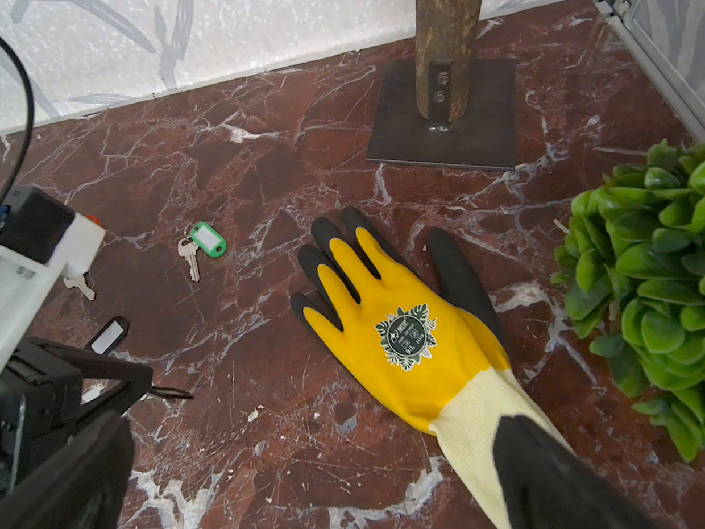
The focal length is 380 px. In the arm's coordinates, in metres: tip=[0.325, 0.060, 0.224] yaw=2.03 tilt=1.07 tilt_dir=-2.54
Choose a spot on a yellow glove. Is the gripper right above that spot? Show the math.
Yellow glove: pixel (417, 344)
Where the gripper would land: (389, 466)
Gap right in the picture ~ 0.030 m
Gap up in the picture ~ 0.070 m
Picture right, in the arm's axes = (cos(yaw), sin(yaw)) = (cos(2.03), sin(2.03)) = (-0.443, 0.896)
Picture up, in the arm's axes = (-sin(yaw), cos(yaw)) = (-0.896, -0.443)
Move = gap right * picture right + gap up * picture up = 0.030 * (-0.443, 0.896) + 0.070 * (-0.896, -0.443) = (-0.076, -0.004) m
Target = tip + move = (0.325, 0.060) + (-0.076, -0.004) = (0.249, 0.056) m
Length of the move = sqrt((-0.076)**2 + (-0.004)**2) = 0.076 m
Lined up (within 0.02 m)? 0.076 >= 0.02, so no
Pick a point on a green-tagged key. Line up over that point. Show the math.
Green-tagged key: pixel (204, 235)
Where the gripper would land: (389, 466)
Gap right in the picture ~ -0.172 m
Gap up in the picture ~ 0.193 m
Picture right, in the arm's axes = (cos(yaw), sin(yaw)) = (cos(2.03), sin(2.03)) = (-0.443, 0.896)
Picture up, in the arm's axes = (-sin(yaw), cos(yaw)) = (-0.896, -0.443)
Move = gap right * picture right + gap up * picture up = -0.172 * (-0.443, 0.896) + 0.193 * (-0.896, -0.443) = (-0.097, -0.240) m
Target = tip + move = (0.325, 0.060) + (-0.097, -0.240) = (0.228, -0.180) m
Length of the move = sqrt((-0.097)**2 + (-0.240)**2) = 0.259 m
Lined up before moving (within 0.02 m)? 0.259 >= 0.02, so no
